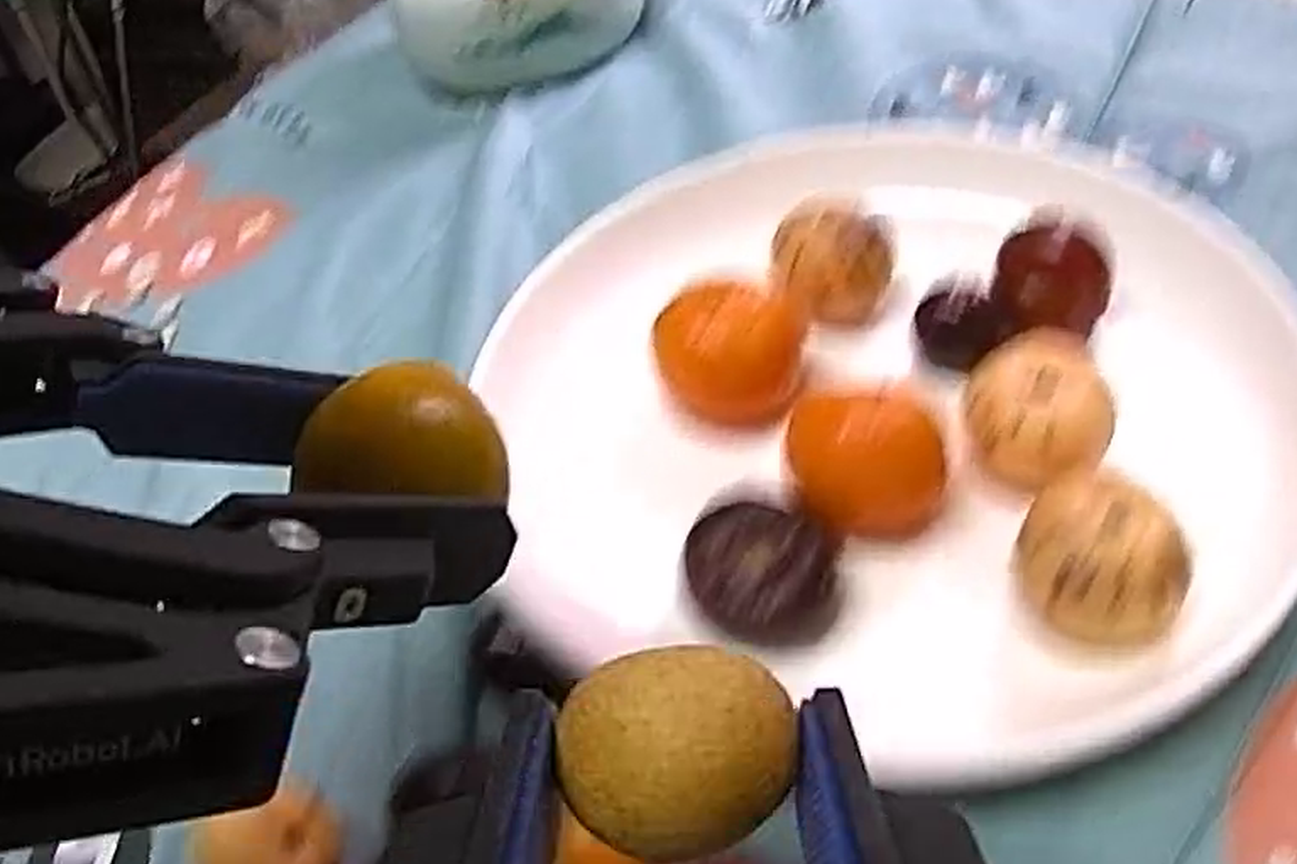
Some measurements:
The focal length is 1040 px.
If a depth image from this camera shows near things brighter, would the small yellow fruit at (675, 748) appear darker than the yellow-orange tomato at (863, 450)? No.
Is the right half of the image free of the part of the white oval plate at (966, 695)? No.
